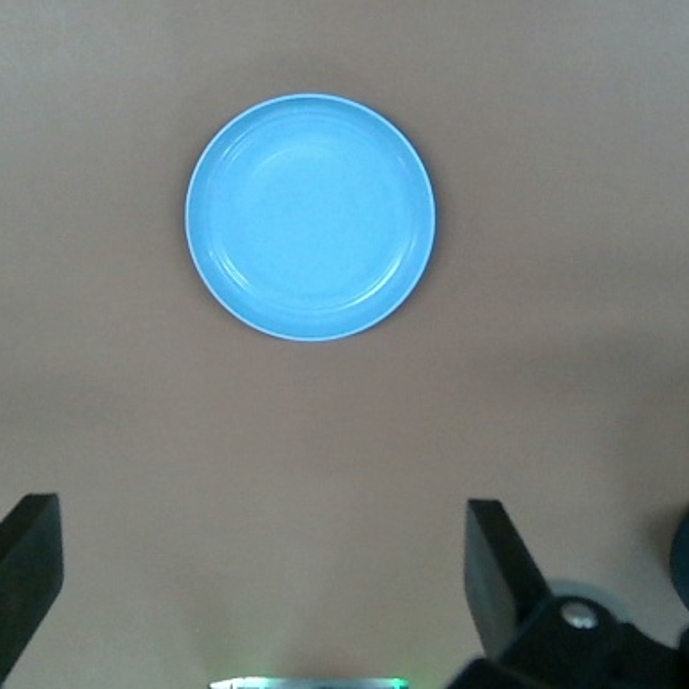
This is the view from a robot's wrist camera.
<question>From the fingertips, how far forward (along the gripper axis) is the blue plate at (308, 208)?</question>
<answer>~0.414 meters</answer>
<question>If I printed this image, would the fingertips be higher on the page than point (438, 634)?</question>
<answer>yes</answer>
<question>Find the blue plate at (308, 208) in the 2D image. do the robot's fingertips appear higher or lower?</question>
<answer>lower</answer>
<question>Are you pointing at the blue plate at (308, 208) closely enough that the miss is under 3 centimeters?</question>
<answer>no</answer>
